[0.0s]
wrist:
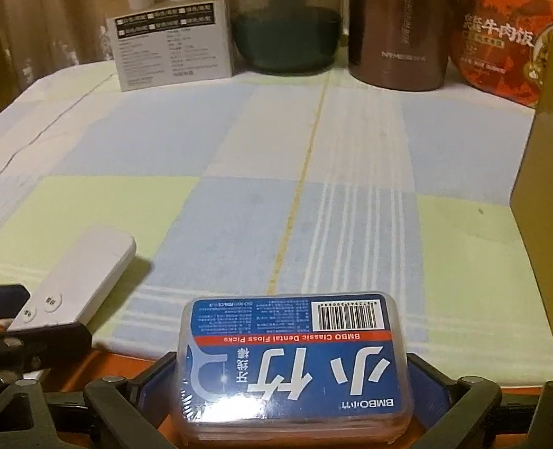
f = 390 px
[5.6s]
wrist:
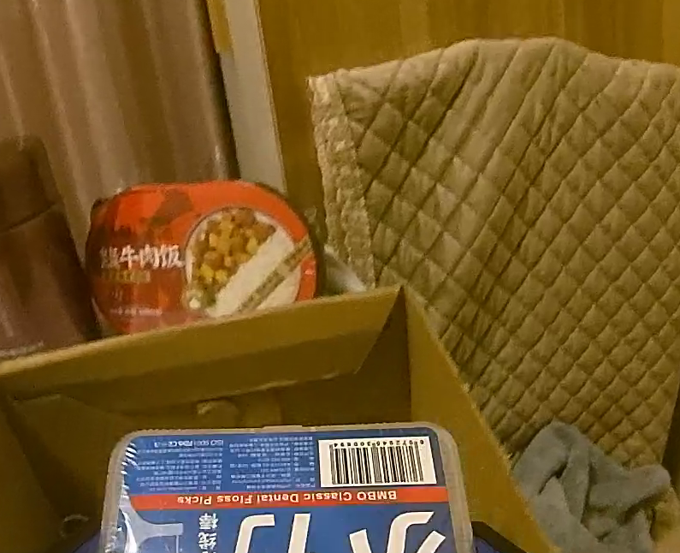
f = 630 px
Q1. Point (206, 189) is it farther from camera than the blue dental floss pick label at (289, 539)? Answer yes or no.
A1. Yes.

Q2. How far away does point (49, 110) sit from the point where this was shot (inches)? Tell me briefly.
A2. 49.9 in, roughly.

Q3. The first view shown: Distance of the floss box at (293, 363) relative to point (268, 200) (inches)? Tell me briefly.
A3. I get 5.6 in.

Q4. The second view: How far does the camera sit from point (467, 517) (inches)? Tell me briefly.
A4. I'd estimate 4.7 in.

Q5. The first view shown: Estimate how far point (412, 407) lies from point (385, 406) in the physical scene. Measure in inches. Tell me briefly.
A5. I'd say 0.4 in.

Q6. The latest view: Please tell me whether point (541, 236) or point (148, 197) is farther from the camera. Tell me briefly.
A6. Point (541, 236) is farther.

